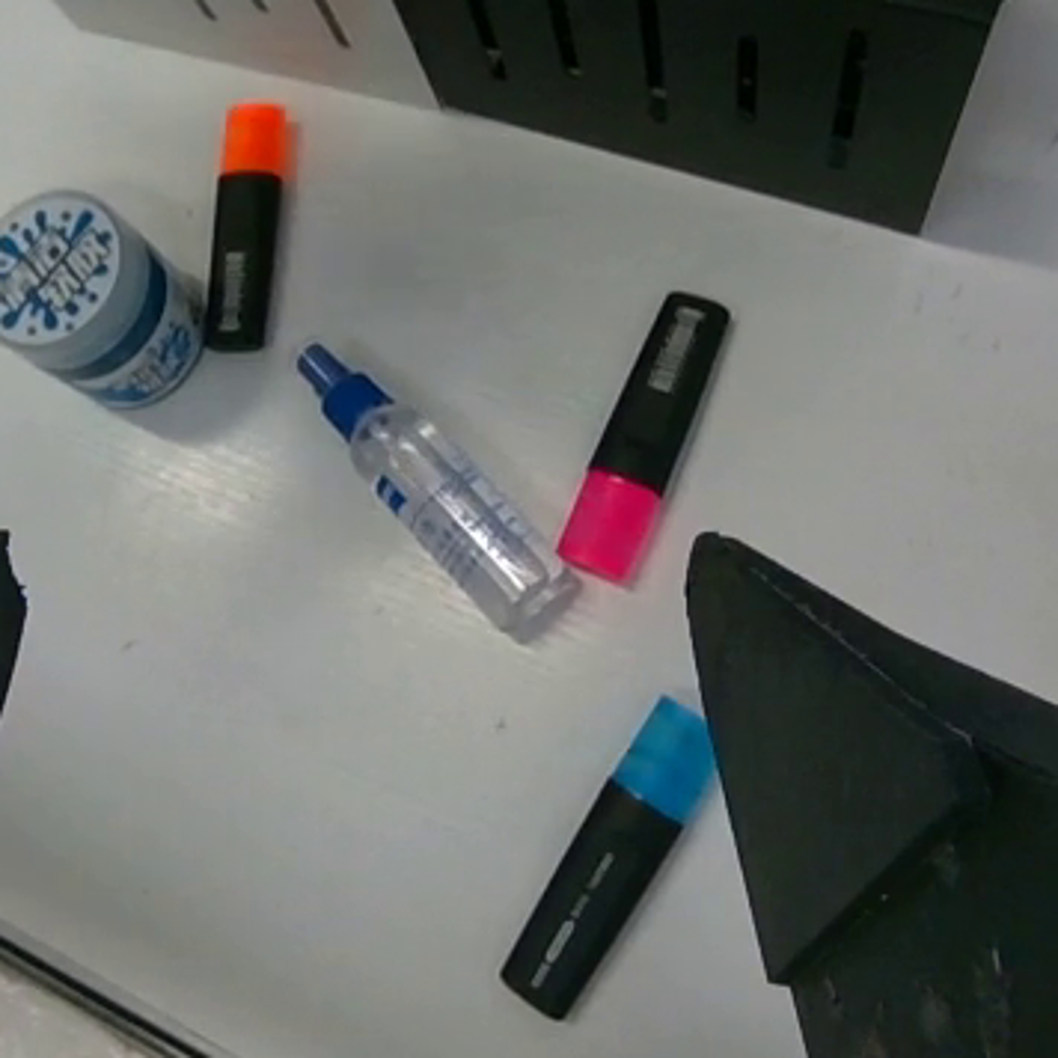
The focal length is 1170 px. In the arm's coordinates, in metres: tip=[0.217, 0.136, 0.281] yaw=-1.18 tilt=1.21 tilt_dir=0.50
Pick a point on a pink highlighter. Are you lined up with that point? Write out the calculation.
Pink highlighter: at (643, 435)
Spot straight below the gripper: (602, 711)
Gap right in the picture ≈ 0.020 m
Gap up in the picture ≈ 0.090 m
Picture right, in the arm's axes = (cos(yaw), sin(yaw)) = (cos(-1.18), sin(-1.18)) = (0.381, -0.925)
Picture up, in the arm's axes = (-sin(yaw), cos(yaw)) = (0.925, 0.381)
Move = gap right * picture right + gap up * picture up = 0.020 * (0.381, -0.925) + 0.090 * (0.925, 0.381) = (0.091, 0.016) m
New position = tip + move = (0.217, 0.136) + (0.091, 0.016) = (0.308, 0.152) m
Length of the move = sqrt(0.091^2 + 0.016^2) = 0.092 m
Lined up (within 0.02 m)? 0.092 >= 0.02, so no
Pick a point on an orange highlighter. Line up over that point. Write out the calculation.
Orange highlighter: at (248, 218)
Spot straight below the gripper: (602, 711)
Gap right in the picture ≈ -0.130 m
Gap up in the picture ≈ 0.192 m
Picture right, in the arm's axes = (cos(yaw), sin(yaw)) = (cos(-1.18), sin(-1.18)) = (0.381, -0.925)
Picture up, in the arm's axes = (-sin(yaw), cos(yaw)) = (0.925, 0.381)
Move = gap right * picture right + gap up * picture up = -0.130 * (0.381, -0.925) + 0.192 * (0.925, 0.381) = (0.128, 0.193) m
New position = tip + move = (0.217, 0.136) + (0.128, 0.193) = (0.345, 0.329) m
Length of the move = sqrt(0.128^2 + 0.193^2) = 0.232 m
Lined up before the move (within 0.02 m)? 0.232 >= 0.02, so no
